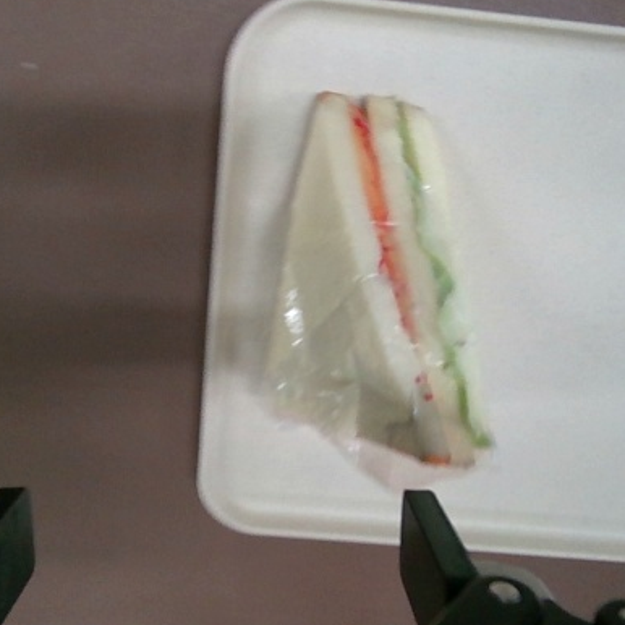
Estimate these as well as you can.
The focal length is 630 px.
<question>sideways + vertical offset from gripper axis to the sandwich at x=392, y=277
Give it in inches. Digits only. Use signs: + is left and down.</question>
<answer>(-2.7, -1.6)</answer>
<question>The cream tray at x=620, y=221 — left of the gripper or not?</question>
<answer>no</answer>
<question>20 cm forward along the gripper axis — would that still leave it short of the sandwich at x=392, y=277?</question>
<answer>no</answer>
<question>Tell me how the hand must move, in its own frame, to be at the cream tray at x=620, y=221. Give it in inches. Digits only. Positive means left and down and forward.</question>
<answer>(-6.9, -2.6, 5.3)</answer>
